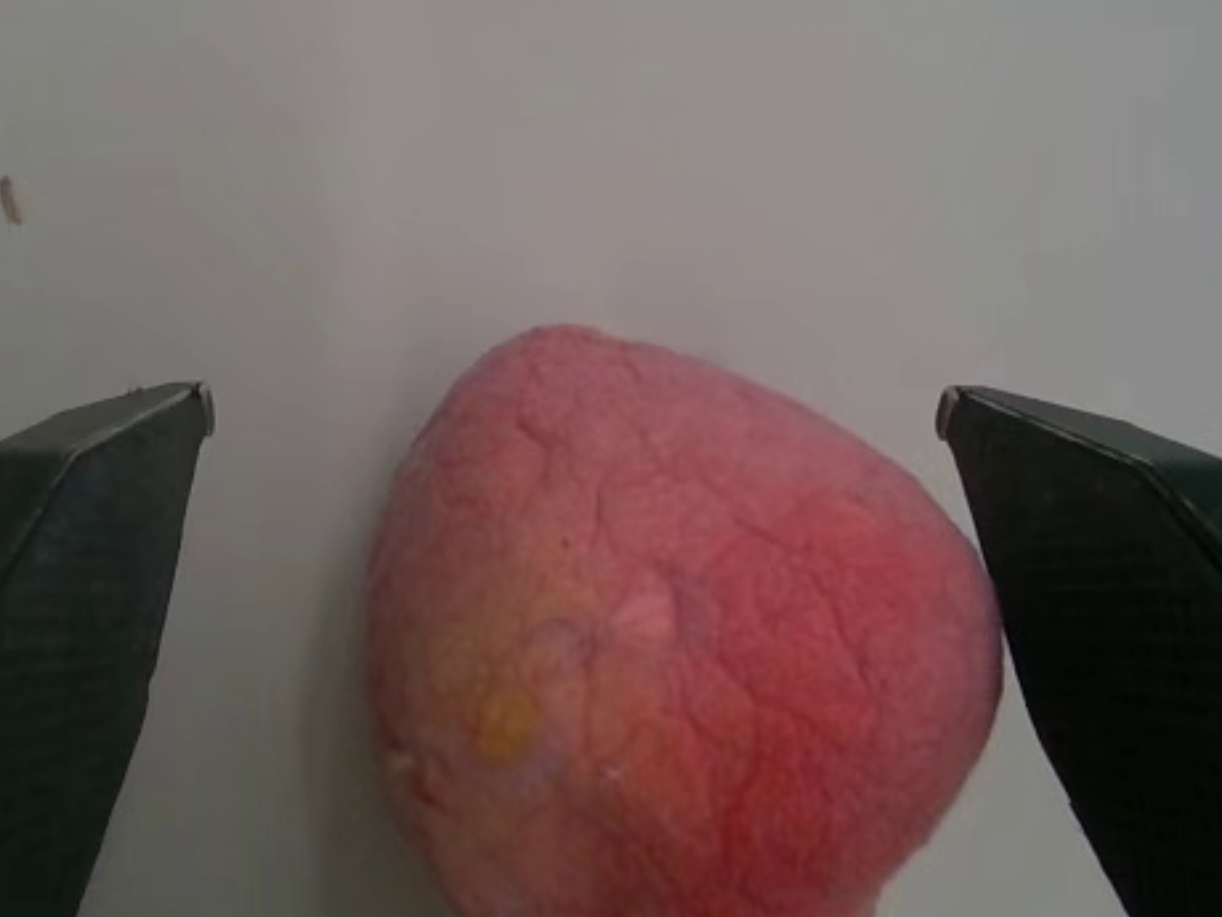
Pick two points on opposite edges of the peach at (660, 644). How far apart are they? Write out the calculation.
Actual span ~ 5.0 cm
Edge pixels: (370, 644), (997, 644)
Apparent span = 997 - 370 = 627 px
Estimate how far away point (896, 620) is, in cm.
7.9
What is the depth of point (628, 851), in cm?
7.0
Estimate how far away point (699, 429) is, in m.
0.088
